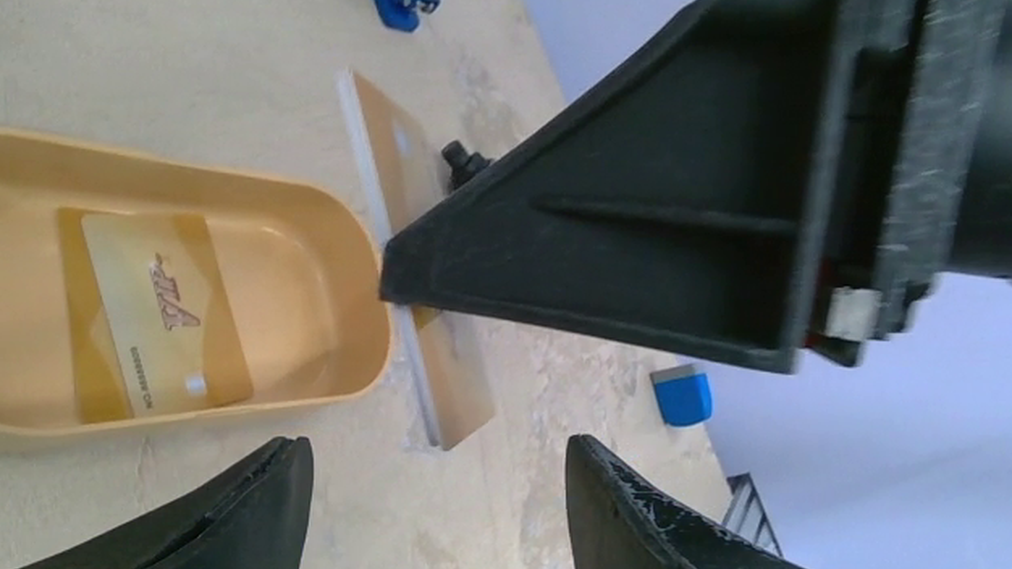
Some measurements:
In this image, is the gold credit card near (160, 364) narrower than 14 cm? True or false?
true
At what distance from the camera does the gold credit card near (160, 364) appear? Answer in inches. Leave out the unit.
10.9
